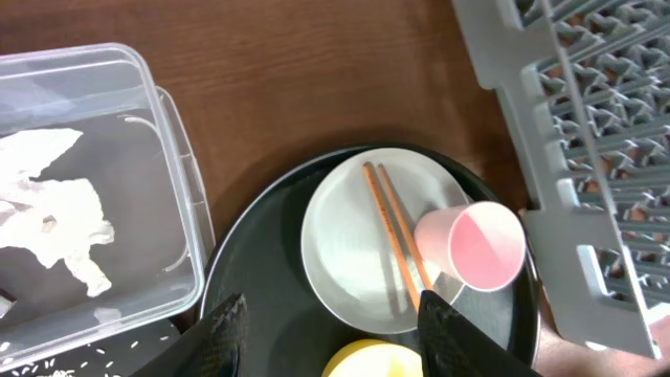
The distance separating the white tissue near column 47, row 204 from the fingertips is 28 cm.
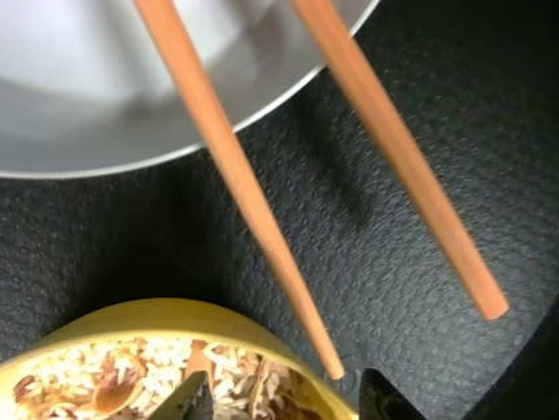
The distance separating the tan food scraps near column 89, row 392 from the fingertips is 6 cm.
